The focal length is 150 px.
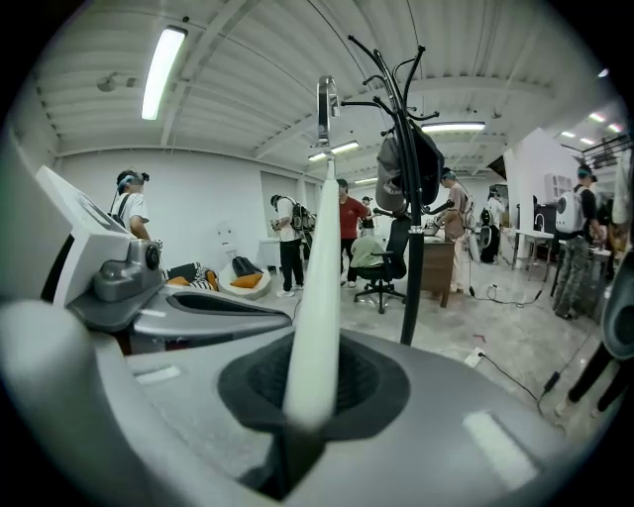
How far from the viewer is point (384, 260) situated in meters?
1.512

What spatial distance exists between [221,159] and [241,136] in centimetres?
68.8

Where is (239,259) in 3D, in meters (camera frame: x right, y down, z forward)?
(-1.454, 0.135, 2.569)

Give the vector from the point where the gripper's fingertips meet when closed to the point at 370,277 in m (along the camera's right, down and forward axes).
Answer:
(0.633, 0.246, 1.603)

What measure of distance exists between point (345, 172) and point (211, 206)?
15.418 feet

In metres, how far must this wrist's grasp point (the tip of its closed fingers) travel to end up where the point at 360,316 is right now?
1.721

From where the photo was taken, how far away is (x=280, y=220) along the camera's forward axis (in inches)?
83.74

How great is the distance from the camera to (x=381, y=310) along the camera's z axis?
158.2 centimetres

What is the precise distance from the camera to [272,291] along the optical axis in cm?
250.4

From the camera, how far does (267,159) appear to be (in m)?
3.301

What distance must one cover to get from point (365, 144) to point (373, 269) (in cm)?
340.3

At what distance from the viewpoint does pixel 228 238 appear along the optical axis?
2.622 metres

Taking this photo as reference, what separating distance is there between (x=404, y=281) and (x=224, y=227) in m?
3.334

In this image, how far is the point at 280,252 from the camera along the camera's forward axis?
2243 millimetres

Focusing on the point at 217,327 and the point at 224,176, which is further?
the point at 224,176

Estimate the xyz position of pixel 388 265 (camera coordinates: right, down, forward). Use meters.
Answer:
(0.759, 0.143, 1.521)

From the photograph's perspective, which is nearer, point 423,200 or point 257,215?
point 423,200

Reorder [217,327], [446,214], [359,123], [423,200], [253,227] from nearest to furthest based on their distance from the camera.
[217,327]
[423,200]
[446,214]
[359,123]
[253,227]

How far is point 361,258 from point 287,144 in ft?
9.950

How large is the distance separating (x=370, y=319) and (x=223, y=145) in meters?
4.035

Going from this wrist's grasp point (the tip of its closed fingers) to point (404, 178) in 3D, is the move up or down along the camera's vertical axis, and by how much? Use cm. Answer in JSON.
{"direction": "up", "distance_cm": 29.7}

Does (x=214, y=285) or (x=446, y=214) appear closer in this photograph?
(x=446, y=214)

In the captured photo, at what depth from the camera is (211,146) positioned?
2.237m

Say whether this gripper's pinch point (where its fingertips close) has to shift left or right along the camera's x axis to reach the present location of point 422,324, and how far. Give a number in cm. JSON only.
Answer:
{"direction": "right", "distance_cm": 107.5}

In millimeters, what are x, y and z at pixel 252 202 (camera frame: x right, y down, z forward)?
(-1537, -1167, 3222)

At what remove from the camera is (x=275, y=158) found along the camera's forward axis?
137.44 inches

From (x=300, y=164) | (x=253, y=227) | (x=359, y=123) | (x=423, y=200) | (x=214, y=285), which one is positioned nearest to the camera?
(x=423, y=200)
